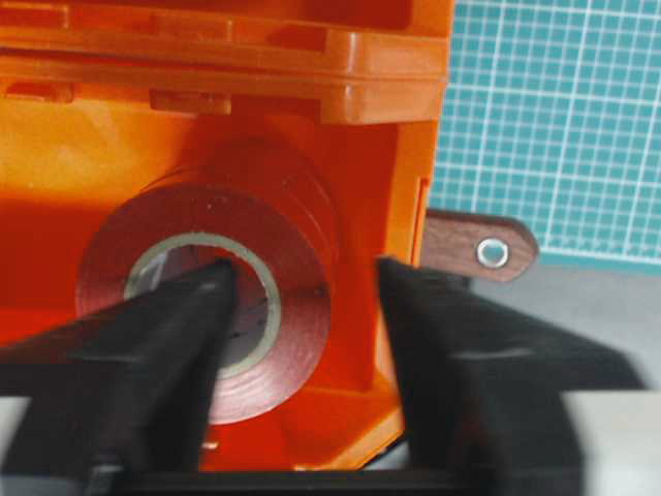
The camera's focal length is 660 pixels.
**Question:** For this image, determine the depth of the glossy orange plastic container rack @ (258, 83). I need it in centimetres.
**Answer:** 14.0

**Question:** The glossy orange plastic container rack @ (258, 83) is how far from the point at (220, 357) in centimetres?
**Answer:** 6.2

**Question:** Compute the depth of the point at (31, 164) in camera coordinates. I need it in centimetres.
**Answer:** 22.0

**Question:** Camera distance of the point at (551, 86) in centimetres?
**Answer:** 40.7

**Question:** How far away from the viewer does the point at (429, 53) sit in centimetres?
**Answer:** 16.1

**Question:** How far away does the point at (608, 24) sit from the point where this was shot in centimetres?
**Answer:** 39.2

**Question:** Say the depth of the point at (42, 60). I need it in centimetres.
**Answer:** 14.0

